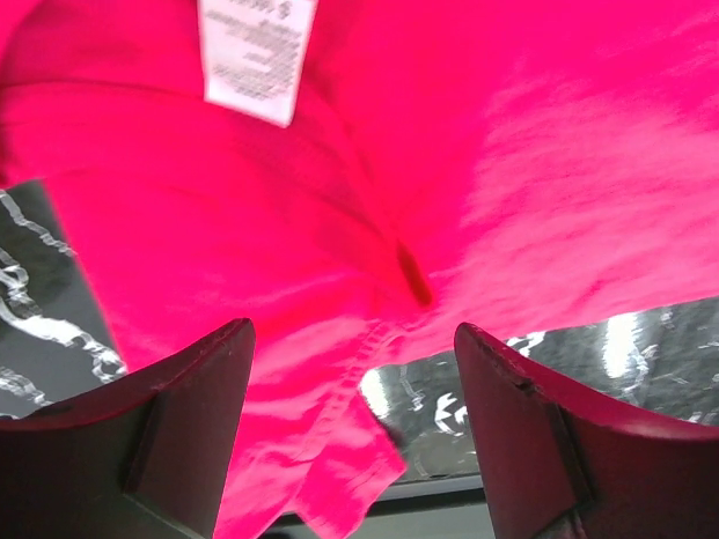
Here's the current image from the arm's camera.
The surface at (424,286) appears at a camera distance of 18.0 centimeters.
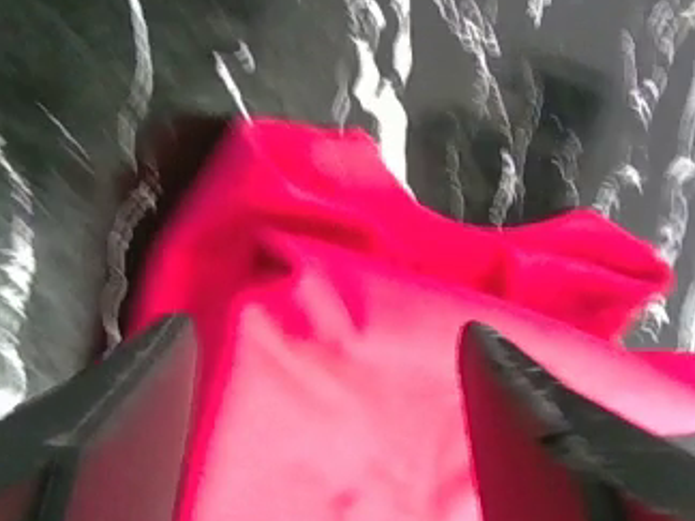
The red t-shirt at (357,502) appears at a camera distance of 25.9 centimeters.
